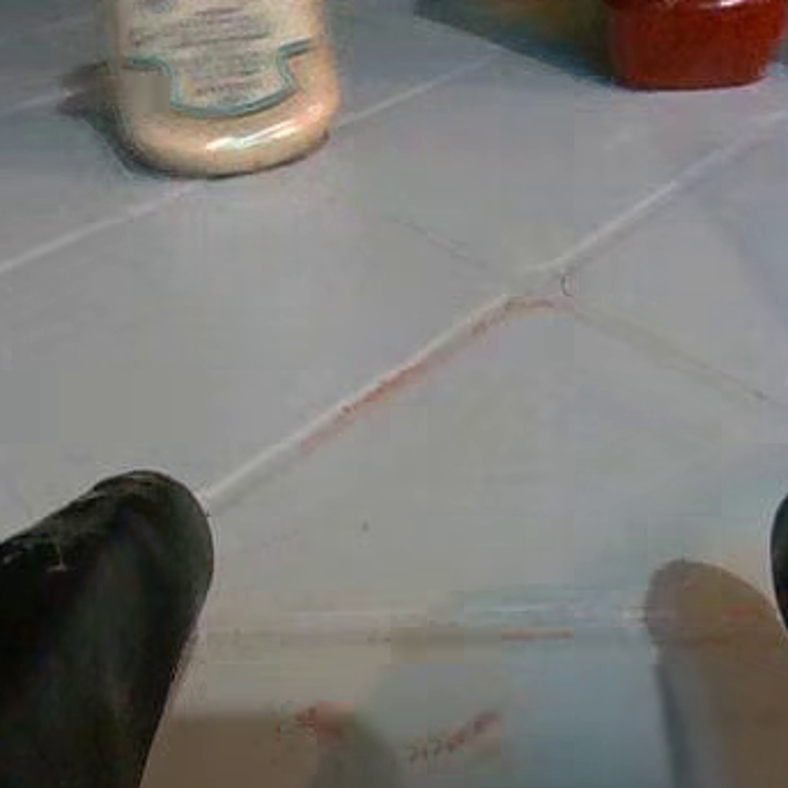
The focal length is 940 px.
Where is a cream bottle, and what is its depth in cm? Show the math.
Position in the image: (210, 47)
Endpoints: (107, 60), (327, 28)
Apparent size = √((327 − 107)² + (60 − 28)²) = 222 px
Physical size ≈ 5.7 cm
Depth = focal length × physical size ÷ apparent size = 940 × 5.7 ÷ 222 = 24.1 cm
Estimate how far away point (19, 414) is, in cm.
17.7
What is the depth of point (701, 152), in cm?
25.0
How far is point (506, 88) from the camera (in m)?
0.300
